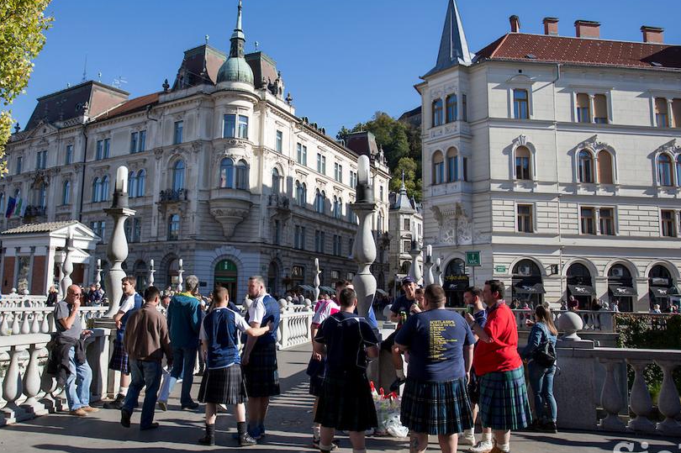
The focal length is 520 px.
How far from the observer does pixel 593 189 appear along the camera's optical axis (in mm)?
31579

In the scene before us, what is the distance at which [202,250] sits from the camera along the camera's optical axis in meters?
41.0

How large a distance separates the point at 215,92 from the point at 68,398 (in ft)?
122

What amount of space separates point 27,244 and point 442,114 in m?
27.3

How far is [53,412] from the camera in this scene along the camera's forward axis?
329 inches

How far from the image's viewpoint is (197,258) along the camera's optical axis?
40.8 metres

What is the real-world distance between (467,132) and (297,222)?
20.4 metres

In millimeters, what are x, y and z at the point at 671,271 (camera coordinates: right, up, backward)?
(20182, -2717, -30727)

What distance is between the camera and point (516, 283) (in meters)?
30.5

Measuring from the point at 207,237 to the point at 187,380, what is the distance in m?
33.2

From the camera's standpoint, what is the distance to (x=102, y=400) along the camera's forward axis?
9207 mm

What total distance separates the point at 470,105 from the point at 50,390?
2943cm

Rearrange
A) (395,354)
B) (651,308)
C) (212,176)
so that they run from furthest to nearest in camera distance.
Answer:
(212,176)
(651,308)
(395,354)

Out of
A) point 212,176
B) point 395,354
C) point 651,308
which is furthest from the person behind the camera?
point 212,176

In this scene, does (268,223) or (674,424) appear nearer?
(674,424)

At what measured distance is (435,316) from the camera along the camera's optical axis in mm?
5480

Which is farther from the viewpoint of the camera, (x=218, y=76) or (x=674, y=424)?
(x=218, y=76)

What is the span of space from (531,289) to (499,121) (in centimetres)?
1044

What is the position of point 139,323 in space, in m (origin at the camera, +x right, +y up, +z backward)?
(-2.77, -1.33, -7.43)

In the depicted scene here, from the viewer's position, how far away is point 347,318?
18.9 feet

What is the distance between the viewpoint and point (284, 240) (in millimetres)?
45185

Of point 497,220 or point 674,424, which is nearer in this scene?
point 674,424

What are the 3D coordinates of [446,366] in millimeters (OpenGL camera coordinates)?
(1112, -1461, -5413)
